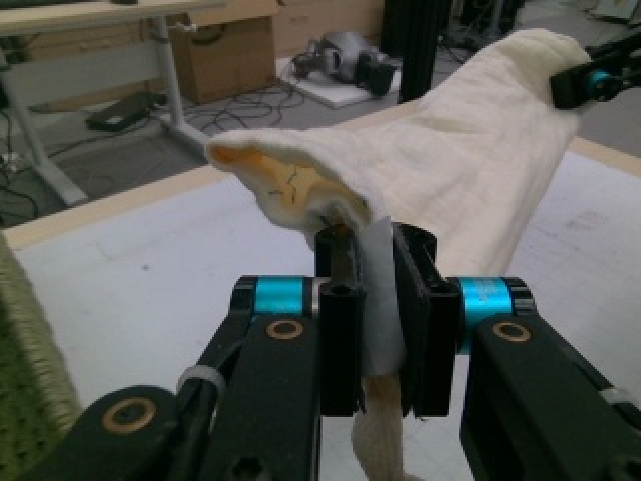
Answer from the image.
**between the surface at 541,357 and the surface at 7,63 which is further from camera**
surface at 7,63

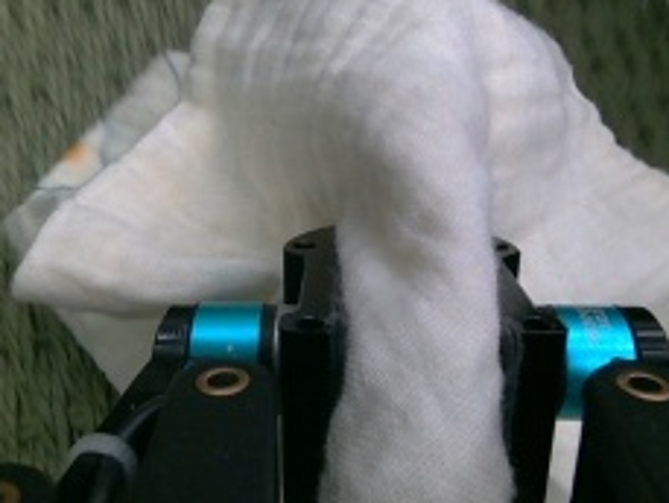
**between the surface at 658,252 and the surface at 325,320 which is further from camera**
surface at 658,252

